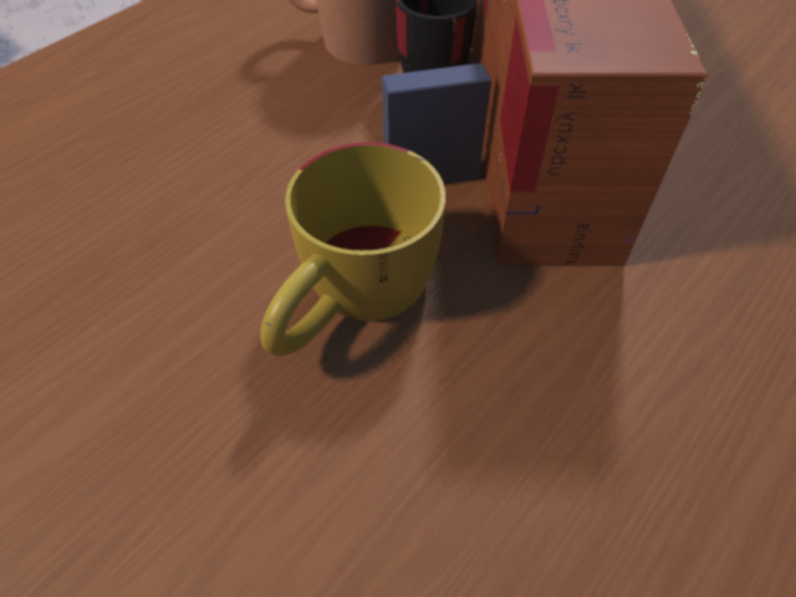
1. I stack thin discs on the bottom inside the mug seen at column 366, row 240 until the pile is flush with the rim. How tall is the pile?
about 5.0 centimetres
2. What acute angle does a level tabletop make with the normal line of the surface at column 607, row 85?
about 0 deg
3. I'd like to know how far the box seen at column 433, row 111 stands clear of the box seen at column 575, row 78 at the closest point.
about 0.5 centimetres
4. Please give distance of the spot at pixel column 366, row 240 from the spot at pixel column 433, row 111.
about 7.4 centimetres
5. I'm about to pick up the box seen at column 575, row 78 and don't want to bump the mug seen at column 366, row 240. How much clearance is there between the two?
about 3.0 centimetres
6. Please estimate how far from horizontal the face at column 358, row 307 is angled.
about 79 deg
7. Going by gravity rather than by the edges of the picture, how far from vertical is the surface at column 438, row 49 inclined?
about 3 deg
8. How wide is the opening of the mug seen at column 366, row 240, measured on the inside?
about 6.6 centimetres
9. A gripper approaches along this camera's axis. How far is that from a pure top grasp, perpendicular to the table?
about 37 deg
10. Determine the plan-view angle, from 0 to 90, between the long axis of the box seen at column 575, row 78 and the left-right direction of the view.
about 90 deg
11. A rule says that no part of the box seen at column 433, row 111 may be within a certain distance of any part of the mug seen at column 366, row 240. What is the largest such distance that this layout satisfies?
about 2.5 centimetres
